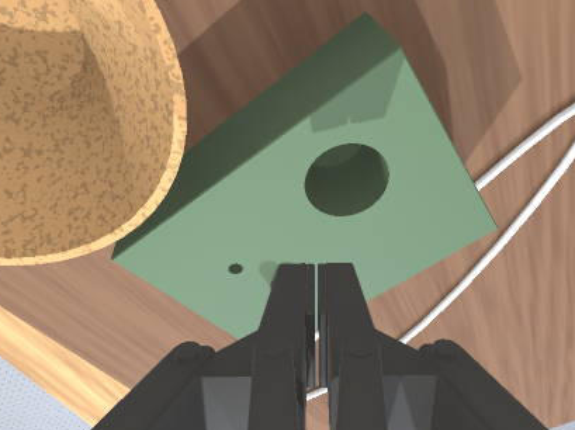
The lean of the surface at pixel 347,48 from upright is 0 degrees.
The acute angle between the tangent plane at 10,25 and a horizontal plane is 0 degrees.
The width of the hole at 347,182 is 2.8 cm.
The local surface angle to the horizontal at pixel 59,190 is 55 degrees.
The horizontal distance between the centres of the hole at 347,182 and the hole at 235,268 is 5.2 cm.
